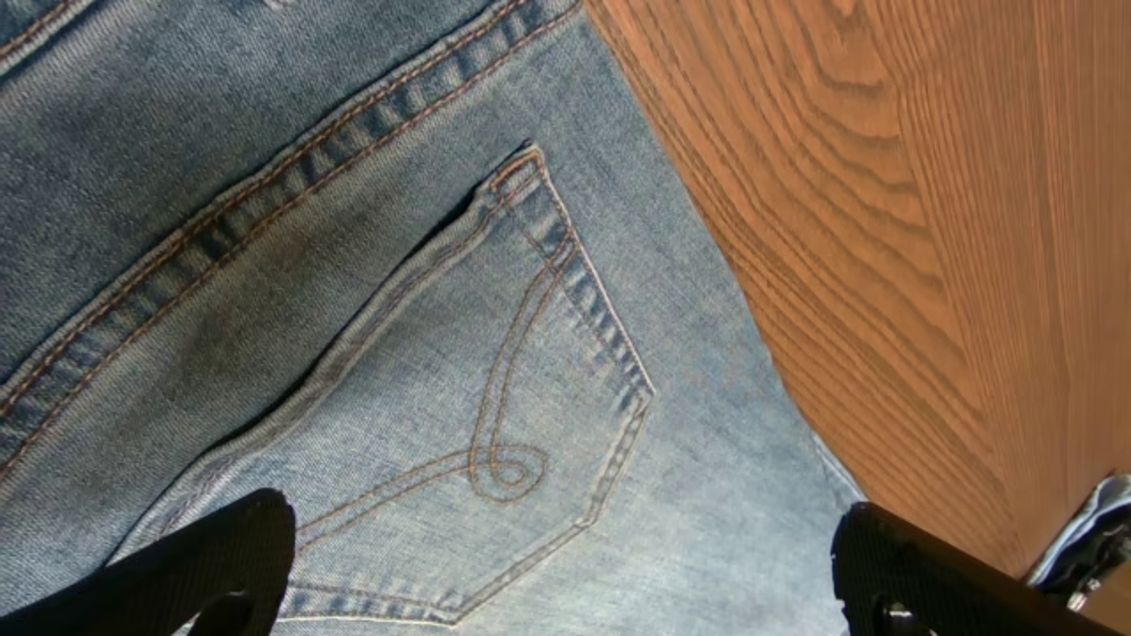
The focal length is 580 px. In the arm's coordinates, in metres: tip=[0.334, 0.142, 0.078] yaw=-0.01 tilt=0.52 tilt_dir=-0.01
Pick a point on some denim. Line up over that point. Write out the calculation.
Denim: pixel (375, 302)
Where the gripper would land: (409, 316)
Offset right in the picture ≈ -0.009 m
Offset up in the picture ≈ 0.006 m
Picture right, in the arm's axes = (cos(yaw), sin(yaw)) = (cos(-0.01), sin(-0.01)) = (1.000, -0.010)
Picture up, in the arm's axes = (-sin(yaw), cos(yaw)) = (0.010, 1.000)
Move = offset right · picture right + offset up · picture up = -0.009 · (1.000, -0.010) + 0.006 · (0.010, 1.000) = (-0.009, 0.006) m
Target = tip + move = (0.334, 0.142) + (-0.009, 0.006) = (0.325, 0.148) m
Distance to move = √((-0.009)² + 0.006²) = 0.011 m
Already lined up (within 0.02 m)? 0.011 < 0.02, so yes
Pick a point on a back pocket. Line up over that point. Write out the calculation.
Back pocket: pixel (442, 449)
Where the gripper would land: (409, 316)
Offset right in the picture ≈ 0.006 m
Offset up in the picture ≈ -0.050 m
Picture right, in the arm's axes = (cos(yaw), sin(yaw)) = (cos(-0.01), sin(-0.01)) = (1.000, -0.010)
Picture up, in the arm's axes = (-sin(yaw), cos(yaw)) = (0.010, 1.000)
Move = offset right · picture right + offset up · picture up = 0.006 · (1.000, -0.010) + (-0.050) · (0.010, 1.000) = (0.005, -0.050) m
Target = tip + move = (0.334, 0.142) + (0.005, -0.050) = (0.339, 0.092) m
Distance to move = √(0.005² + (-0.050)²) = 0.050 m
Already lined up (within 0.02 m)? 0.050 ≥ 0.02, so no
